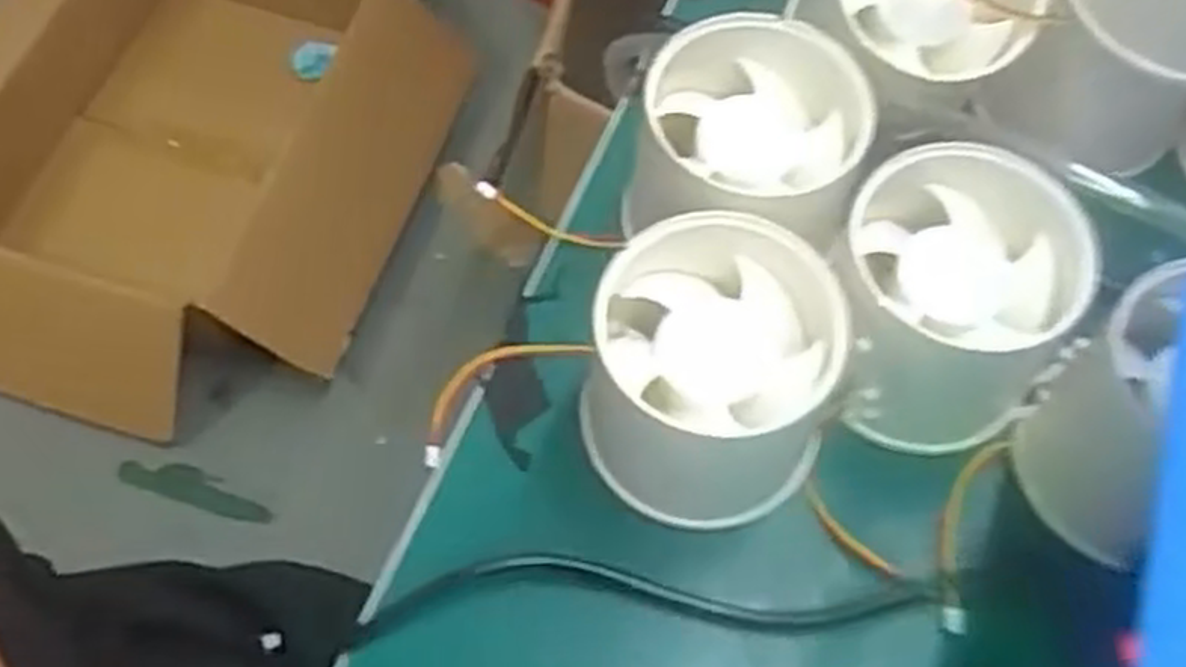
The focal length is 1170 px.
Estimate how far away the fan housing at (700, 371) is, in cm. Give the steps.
Edge pixels: (714, 210), (714, 531)
Real size ≈ 7.1 cm
Size in the image = 531 - 210 = 321 px
Distance = focal length × real size / size in the image = 1170 × 7.1 / 321 = 25.9 cm
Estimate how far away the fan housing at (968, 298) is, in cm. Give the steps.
Edge pixels: (960, 141), (960, 453)
Real size ≈ 7.1 cm
Size in the image = 453 - 141 = 312 px
Distance = focal length × real size / size in the image = 1170 × 7.1 / 312 = 26.6 cm
